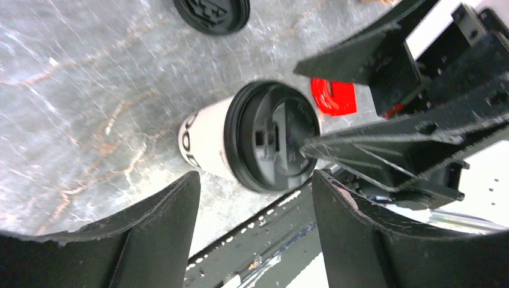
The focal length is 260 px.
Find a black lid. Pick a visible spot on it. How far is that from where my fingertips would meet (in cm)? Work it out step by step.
Where the fingertips would meet: pixel (255, 177), depth ≈ 14.9 cm
Black lid: pixel (271, 121), depth ≈ 18.3 cm
Ahead = object depth - fingertip depth = 18.3 - 14.9 = 3.4 cm
Right of the fingertips ≈ 1.1 cm
Down from the fingertips ≈ -3.5 cm
Total distance = √(ahead² + right² + down²) = √(3.4² + 1.1² + (-3.5)²) = 5.0 cm
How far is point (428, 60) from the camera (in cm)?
20.1
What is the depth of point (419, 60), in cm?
20.8
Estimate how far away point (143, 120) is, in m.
0.24
